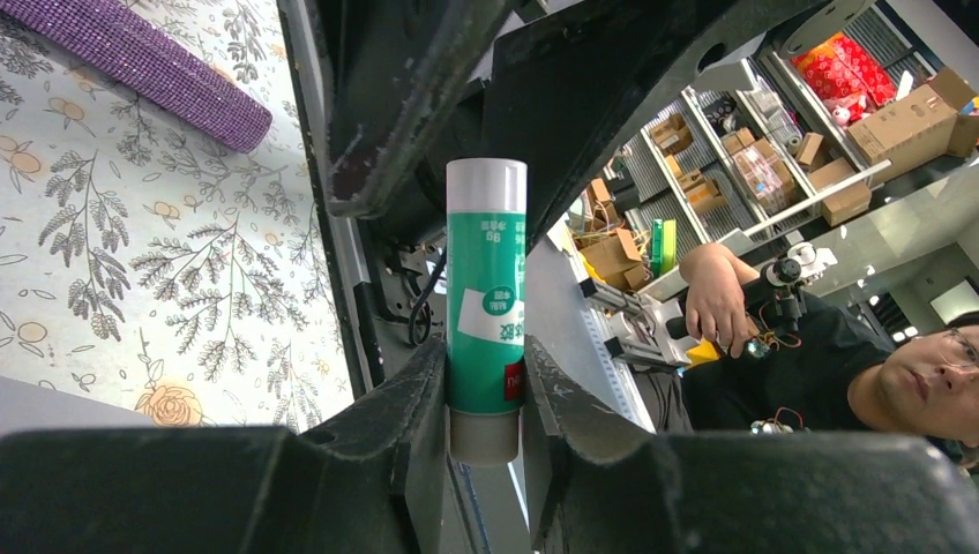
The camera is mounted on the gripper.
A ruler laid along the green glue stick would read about seven centimetres.
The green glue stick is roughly two centimetres across.
